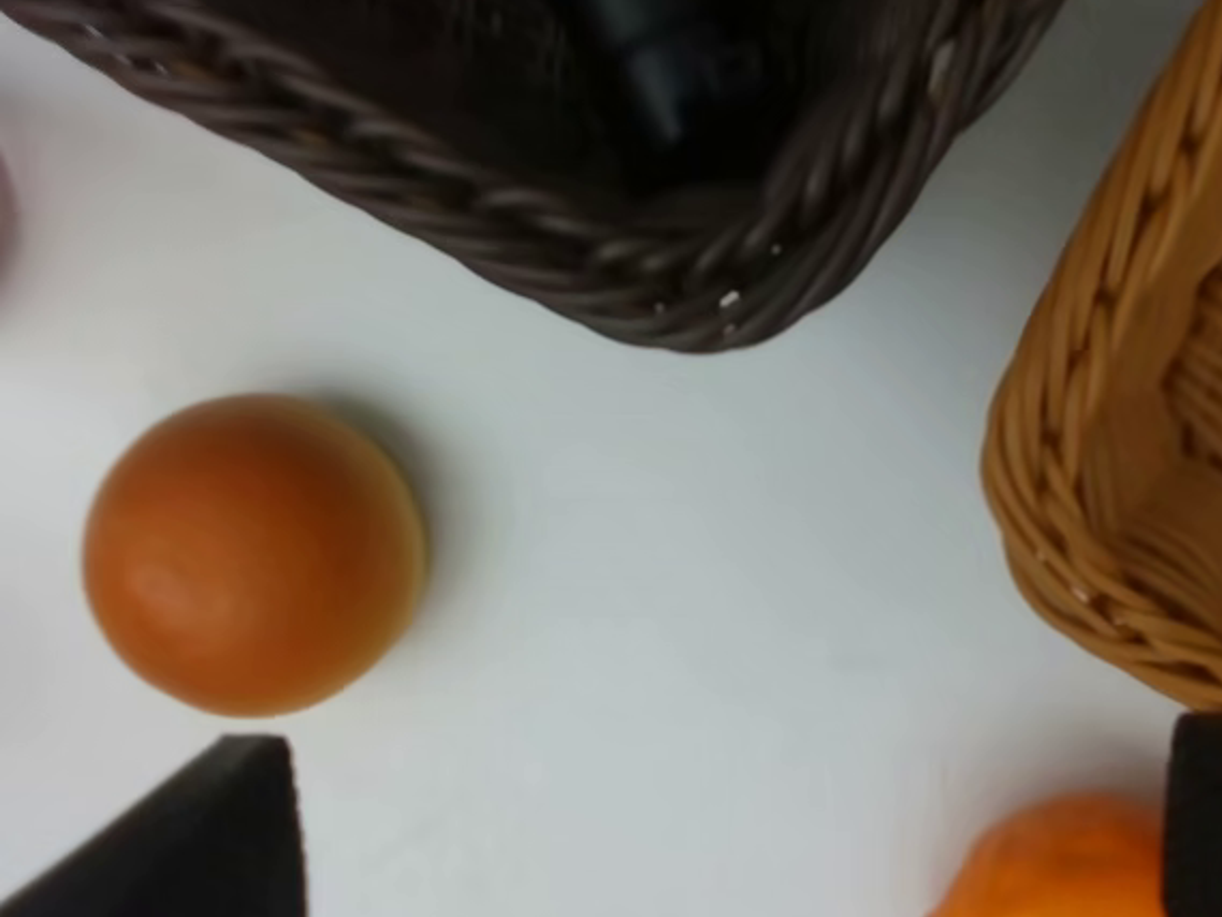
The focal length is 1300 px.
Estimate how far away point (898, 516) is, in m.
0.28
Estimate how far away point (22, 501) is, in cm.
29.9
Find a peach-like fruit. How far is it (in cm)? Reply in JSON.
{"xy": [252, 548], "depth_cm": 25.0}
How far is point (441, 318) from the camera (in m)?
0.29
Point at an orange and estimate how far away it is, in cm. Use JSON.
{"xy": [1051, 881], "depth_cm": 23.2}
